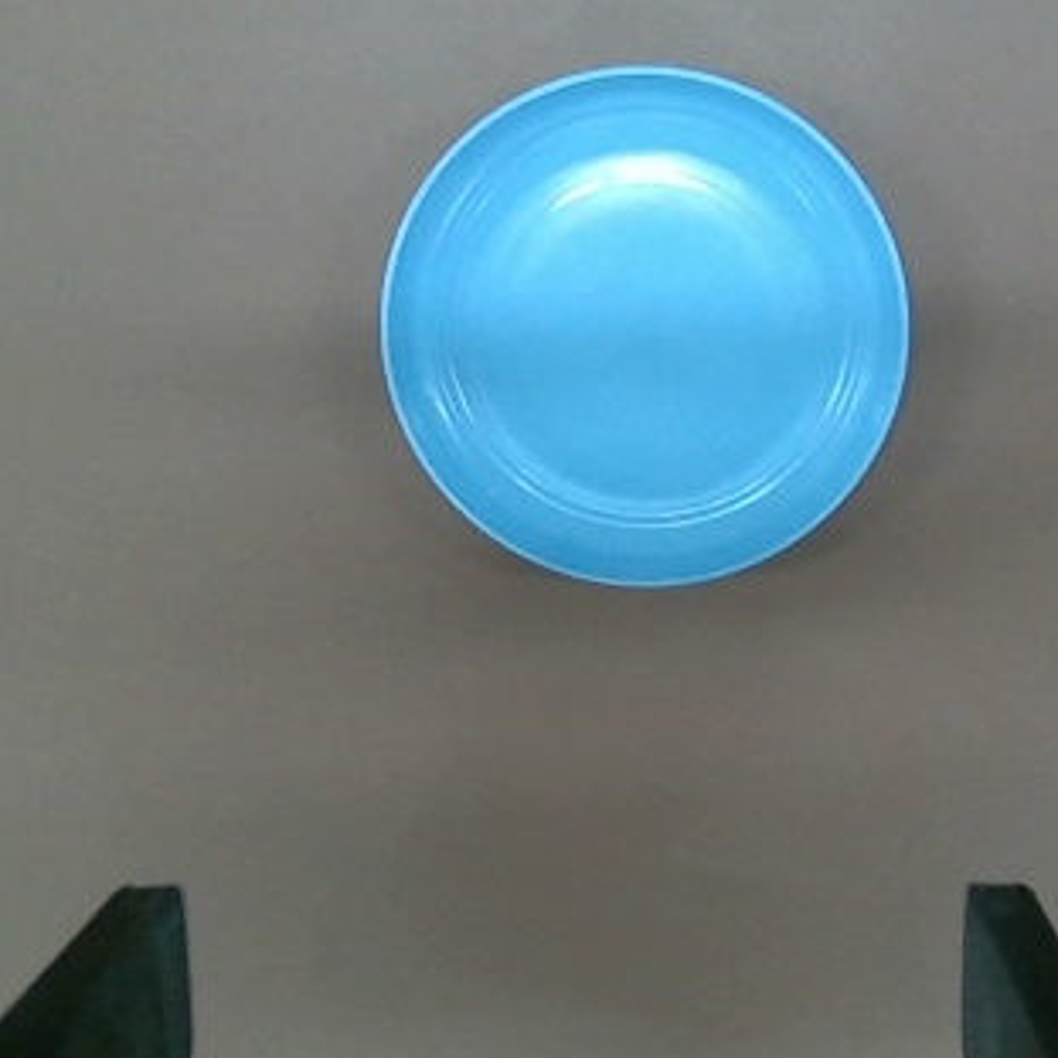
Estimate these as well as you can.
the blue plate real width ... 19.7 cm
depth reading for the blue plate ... 51.2 cm
